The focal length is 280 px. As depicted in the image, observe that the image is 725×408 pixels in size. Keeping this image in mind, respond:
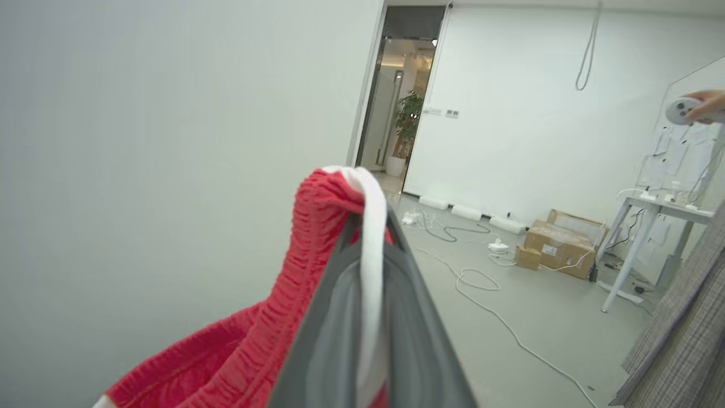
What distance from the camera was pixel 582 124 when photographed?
8.892 ft

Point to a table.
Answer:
(645, 226)

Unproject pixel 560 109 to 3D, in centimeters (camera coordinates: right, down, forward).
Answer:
(204.4, -88.4, 277.0)

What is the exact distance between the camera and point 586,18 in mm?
2672

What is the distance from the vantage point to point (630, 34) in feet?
8.262

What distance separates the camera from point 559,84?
2.765m

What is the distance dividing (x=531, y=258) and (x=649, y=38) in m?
2.480

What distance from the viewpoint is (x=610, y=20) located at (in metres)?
2.582

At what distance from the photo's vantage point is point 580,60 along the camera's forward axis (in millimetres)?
2696

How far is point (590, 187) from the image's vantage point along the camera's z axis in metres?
2.728

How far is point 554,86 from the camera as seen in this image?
2786 millimetres

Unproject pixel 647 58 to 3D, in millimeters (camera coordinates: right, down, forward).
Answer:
(2720, -1309, 2453)

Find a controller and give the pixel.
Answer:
[690, 108]

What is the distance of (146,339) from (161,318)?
1.89 inches

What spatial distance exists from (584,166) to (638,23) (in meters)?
1.456
